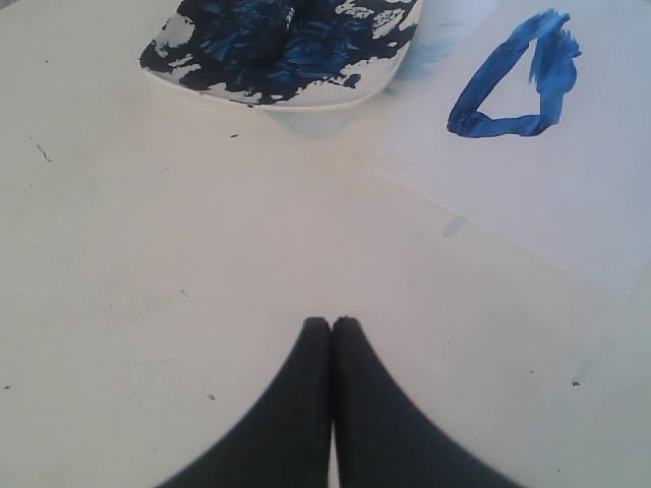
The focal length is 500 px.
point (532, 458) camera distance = 268 mm
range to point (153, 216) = 392 mm
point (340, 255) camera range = 352 mm
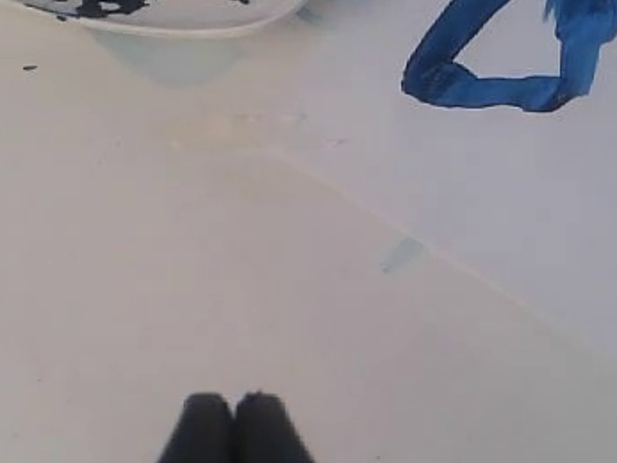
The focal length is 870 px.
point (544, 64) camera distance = 431 mm
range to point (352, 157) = 393 mm
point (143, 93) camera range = 411 mm
